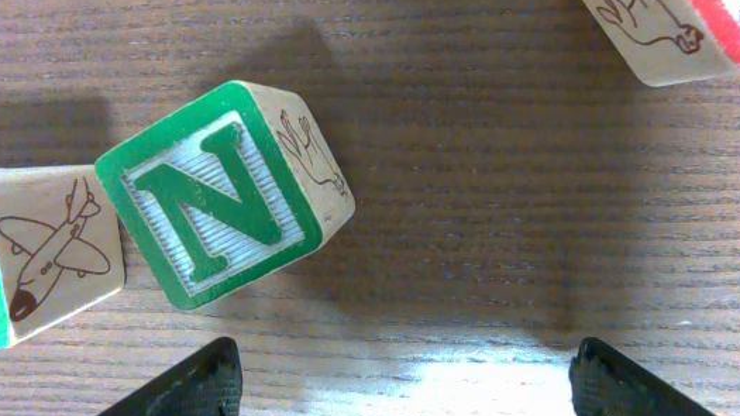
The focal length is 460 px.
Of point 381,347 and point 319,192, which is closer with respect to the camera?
point 319,192

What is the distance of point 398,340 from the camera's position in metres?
0.11

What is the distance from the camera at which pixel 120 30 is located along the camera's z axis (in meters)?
0.10

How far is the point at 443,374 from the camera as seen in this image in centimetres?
10.6

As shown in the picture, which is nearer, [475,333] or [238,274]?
[238,274]

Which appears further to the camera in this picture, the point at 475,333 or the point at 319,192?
the point at 475,333

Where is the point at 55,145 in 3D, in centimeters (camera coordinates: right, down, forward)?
(-7.3, -1.4, 11.1)

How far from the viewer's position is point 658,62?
3.08 inches

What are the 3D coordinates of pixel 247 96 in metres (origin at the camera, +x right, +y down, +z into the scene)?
(-0.018, -0.017, 0.069)

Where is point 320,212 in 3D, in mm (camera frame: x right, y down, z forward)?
(-8, 1, 74)

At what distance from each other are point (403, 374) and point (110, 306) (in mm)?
73

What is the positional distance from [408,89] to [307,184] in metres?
0.04

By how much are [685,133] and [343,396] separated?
96mm

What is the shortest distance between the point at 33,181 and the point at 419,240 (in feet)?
0.25

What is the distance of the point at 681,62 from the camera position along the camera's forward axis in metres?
0.07

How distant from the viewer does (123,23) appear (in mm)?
103

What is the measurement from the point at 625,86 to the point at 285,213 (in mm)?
72

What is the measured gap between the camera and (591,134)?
92mm

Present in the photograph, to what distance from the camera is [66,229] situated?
3.74 inches

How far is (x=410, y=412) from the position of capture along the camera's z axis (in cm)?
10.9

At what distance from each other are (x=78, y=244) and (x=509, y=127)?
9.3 cm
